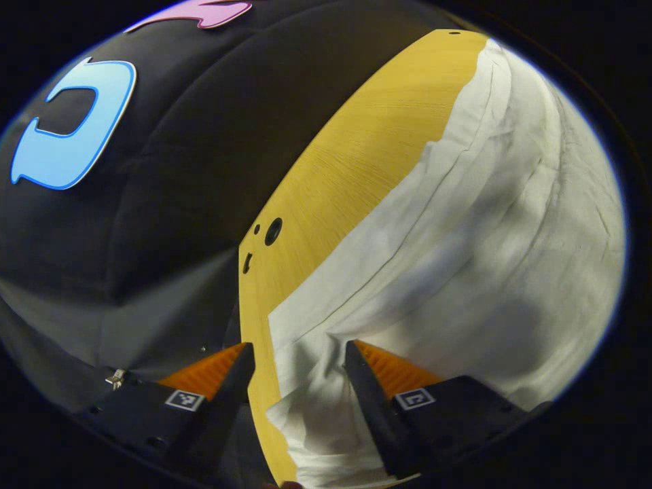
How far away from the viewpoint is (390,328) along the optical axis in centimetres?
12.8

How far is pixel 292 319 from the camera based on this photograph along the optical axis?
21.5 cm

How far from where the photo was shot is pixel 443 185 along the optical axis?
0.428 feet

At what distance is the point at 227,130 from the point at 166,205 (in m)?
0.194

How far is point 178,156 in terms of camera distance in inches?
11.07

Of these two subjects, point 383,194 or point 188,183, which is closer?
point 383,194

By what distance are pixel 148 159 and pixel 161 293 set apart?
0.354m

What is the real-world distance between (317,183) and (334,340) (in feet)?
0.778

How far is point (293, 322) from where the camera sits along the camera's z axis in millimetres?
210

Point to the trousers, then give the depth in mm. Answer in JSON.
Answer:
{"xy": [477, 224], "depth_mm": 102}

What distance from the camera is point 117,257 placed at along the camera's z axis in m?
0.300

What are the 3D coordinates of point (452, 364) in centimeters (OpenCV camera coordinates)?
(7.1, 7.1, 8.5)

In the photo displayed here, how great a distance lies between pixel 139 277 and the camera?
357 millimetres

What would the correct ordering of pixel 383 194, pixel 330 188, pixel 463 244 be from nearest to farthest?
pixel 463 244 → pixel 383 194 → pixel 330 188

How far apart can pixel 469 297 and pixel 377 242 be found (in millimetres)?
86

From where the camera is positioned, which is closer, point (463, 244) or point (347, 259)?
point (463, 244)

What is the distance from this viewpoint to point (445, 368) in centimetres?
8.6

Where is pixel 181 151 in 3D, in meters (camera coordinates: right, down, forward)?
(-0.240, -0.185, 0.278)
